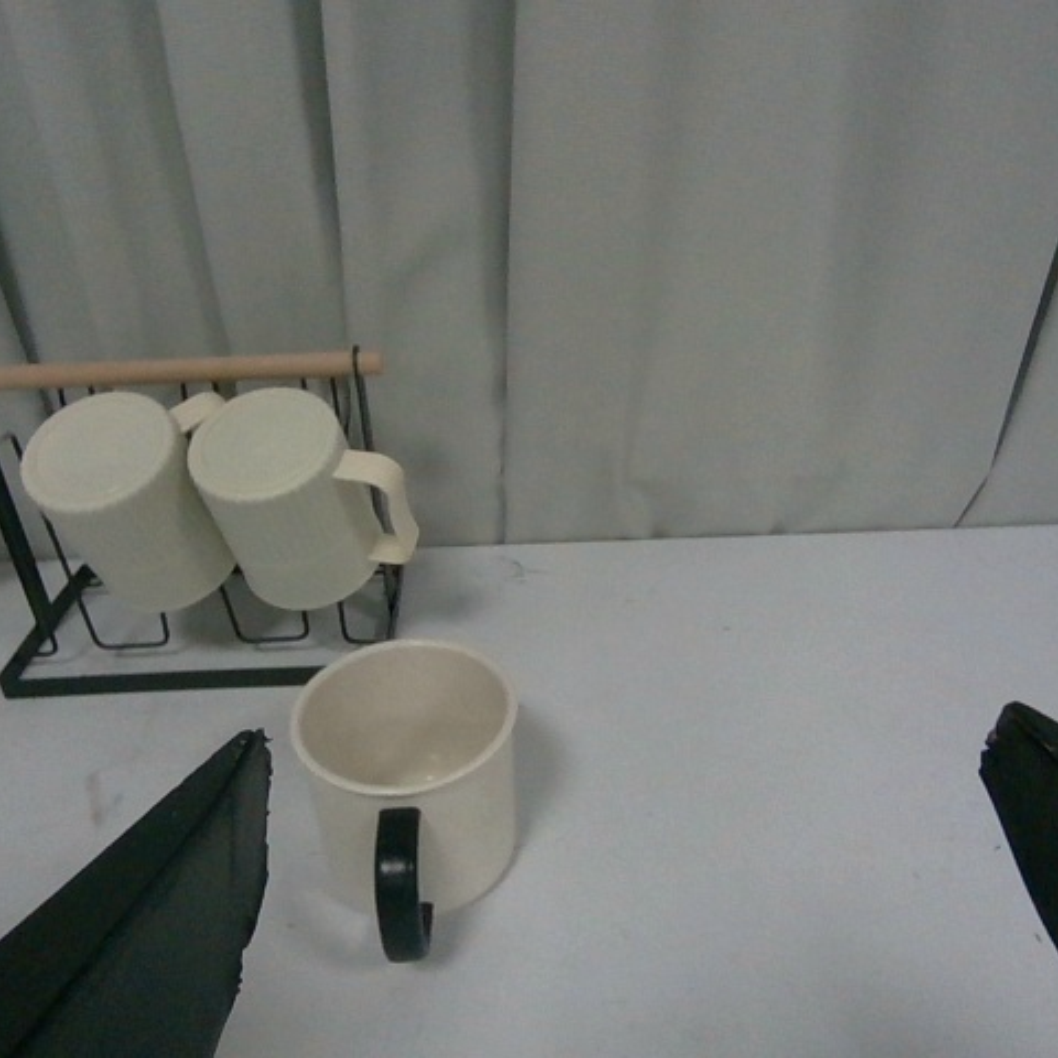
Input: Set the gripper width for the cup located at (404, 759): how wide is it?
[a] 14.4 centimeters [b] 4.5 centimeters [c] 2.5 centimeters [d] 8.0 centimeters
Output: d
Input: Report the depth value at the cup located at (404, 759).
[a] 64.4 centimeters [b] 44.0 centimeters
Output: b
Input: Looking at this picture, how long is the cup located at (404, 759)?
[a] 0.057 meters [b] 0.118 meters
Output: b
